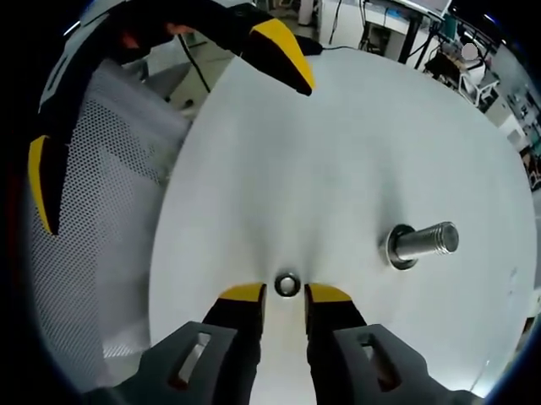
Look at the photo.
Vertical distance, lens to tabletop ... 14 centimeters
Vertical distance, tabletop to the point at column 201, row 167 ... 0 centimeters
